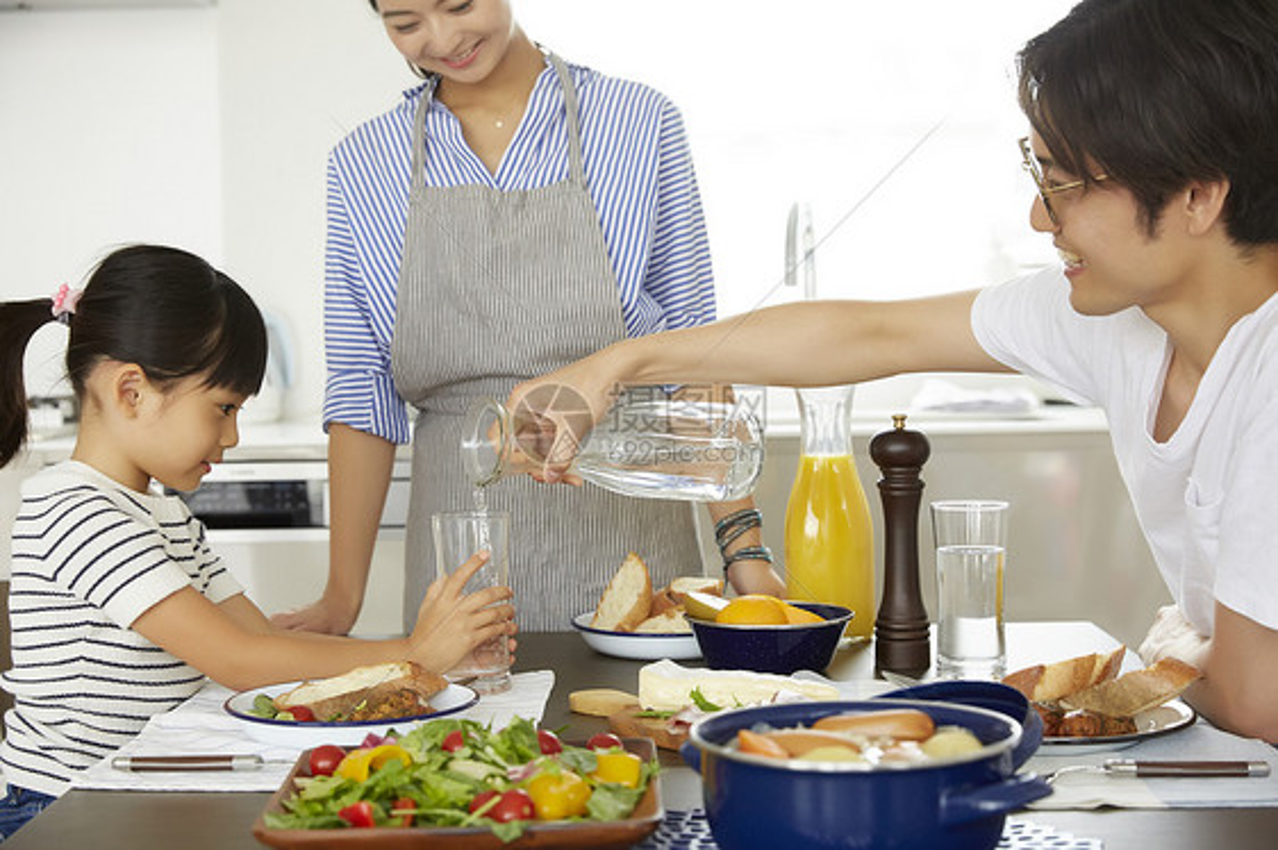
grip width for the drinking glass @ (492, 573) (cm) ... 5.8
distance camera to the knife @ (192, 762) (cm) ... 179.4
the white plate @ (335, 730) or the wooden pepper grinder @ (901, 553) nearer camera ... white plate
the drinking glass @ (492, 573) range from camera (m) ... 2.076
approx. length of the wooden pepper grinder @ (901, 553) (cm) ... 23.4
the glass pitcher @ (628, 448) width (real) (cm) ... 9.1
